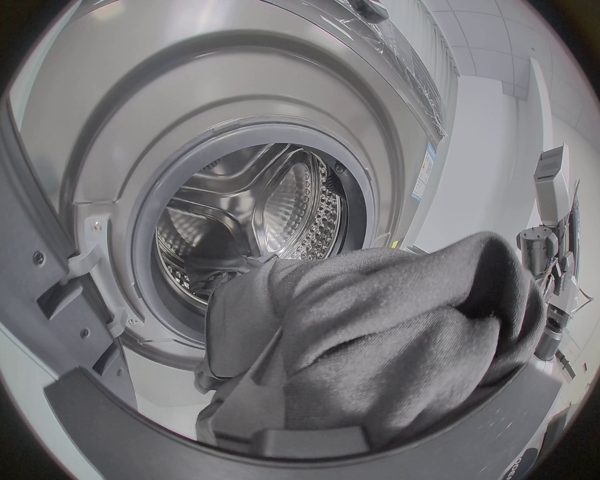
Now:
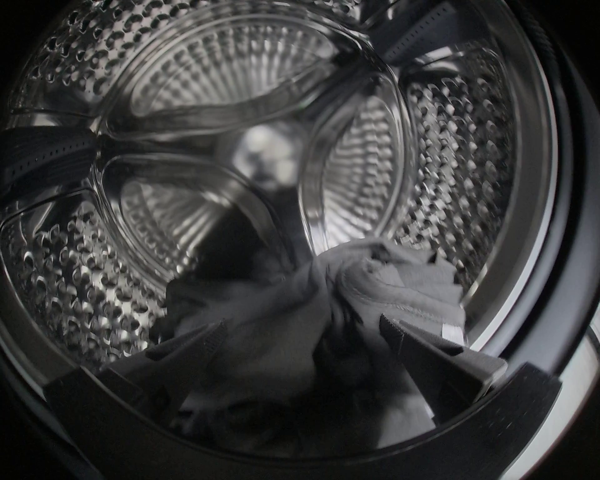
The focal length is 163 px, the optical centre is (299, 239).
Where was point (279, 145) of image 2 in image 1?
[242, 198]
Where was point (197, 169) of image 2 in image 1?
[204, 206]
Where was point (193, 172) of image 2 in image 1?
[201, 207]
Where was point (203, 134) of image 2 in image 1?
[208, 191]
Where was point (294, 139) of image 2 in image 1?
[249, 195]
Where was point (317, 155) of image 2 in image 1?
[259, 200]
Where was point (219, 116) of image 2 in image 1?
[215, 183]
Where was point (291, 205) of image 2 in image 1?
[246, 223]
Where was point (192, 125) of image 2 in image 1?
[201, 185]
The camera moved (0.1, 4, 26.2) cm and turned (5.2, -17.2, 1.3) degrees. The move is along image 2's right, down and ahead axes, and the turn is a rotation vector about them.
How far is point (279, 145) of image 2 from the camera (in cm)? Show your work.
Same point in image 1: (242, 198)
Lens distortion: too large to triangulate
Depth by eye ≈ 16.5 cm
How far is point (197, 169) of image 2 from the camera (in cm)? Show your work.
Same point in image 1: (204, 206)
Lens distortion: too large to triangulate
Depth by eye ≈ 16.2 cm
